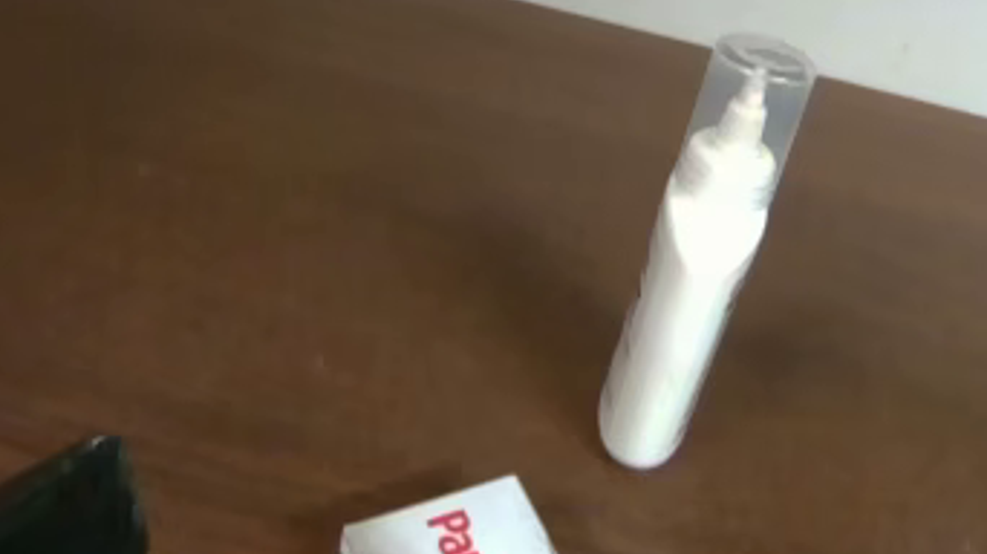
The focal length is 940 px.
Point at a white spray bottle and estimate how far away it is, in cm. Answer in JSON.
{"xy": [757, 85], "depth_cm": 25.7}
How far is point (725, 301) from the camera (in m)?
0.276
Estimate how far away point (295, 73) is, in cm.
48.8
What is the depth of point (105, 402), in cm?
28.8
